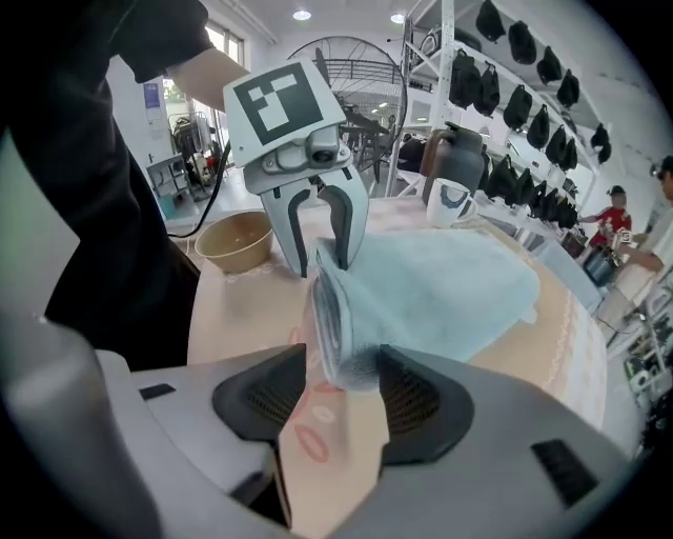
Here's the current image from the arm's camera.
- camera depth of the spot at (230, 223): 0.224 metres
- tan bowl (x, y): (237, 241)
